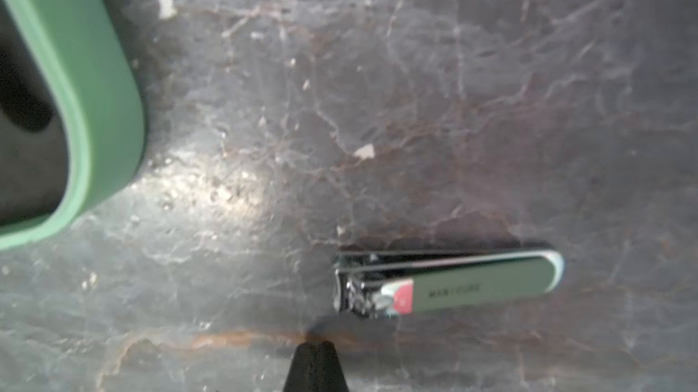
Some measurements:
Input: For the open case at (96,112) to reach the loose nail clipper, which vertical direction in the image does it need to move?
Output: down
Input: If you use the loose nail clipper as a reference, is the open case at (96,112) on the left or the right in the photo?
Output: left
